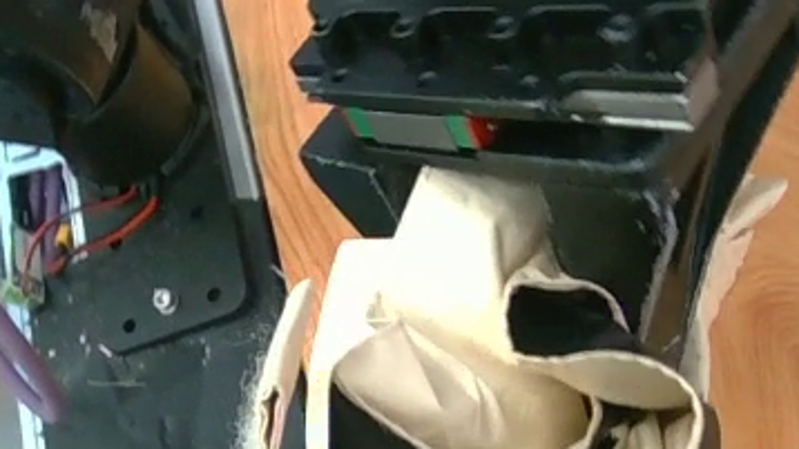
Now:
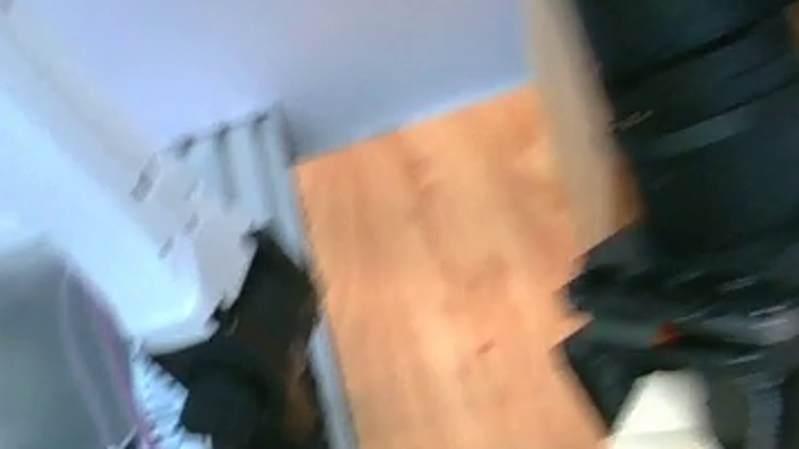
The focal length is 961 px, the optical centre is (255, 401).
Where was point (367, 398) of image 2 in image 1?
[263, 59]
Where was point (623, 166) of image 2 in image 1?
out of view
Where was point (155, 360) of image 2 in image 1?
out of view
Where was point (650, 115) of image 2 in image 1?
out of view
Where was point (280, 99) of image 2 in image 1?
out of view
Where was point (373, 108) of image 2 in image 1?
out of view
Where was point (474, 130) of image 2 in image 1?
out of view
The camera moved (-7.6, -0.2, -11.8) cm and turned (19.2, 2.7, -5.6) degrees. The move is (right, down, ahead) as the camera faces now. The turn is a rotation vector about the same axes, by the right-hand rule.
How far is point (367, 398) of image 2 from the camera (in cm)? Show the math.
In image 1: (263, 59)
Lens distortion: small
With the camera's turn undone = (263, 59) rotated by (-19.2, -2.7, 5.6) degrees = (234, 394)
Disparity in x = 234 − 367 = -133 px
Pixels from centre = 234 − 255 = -21 px
Depth = (focal length × move right − pixels from centre × move ahead) ÷ disparity = (961 × (-7.6) − (-21) × (-11.8)) ÷ (-133) = (-7303.6 − 247.8) ÷ (-133) = -7551.4 ÷ (-133) = 56.8 cm
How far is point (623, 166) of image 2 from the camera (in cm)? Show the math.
In image 1: out of view, so can't triangulate
Estimated depth ≈ 27.3 cm
